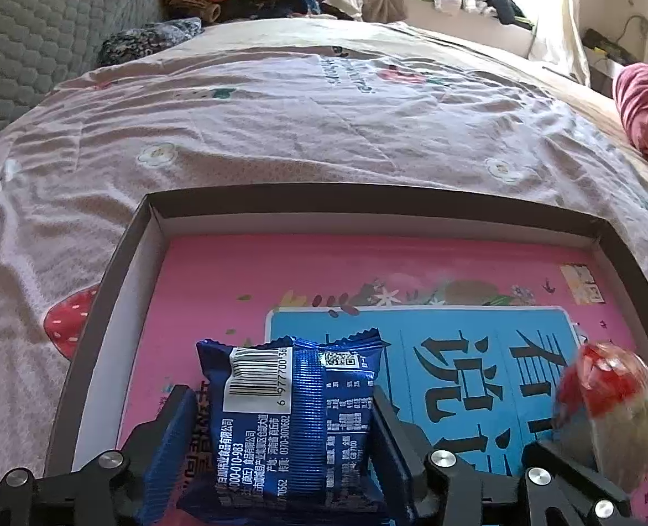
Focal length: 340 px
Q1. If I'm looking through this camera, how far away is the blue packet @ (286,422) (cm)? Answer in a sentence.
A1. That's 9.5 cm.

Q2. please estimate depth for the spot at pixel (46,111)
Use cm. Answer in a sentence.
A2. It's 35.4 cm away.

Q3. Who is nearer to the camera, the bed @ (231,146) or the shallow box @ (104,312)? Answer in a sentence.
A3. It looks like the shallow box is nearer.

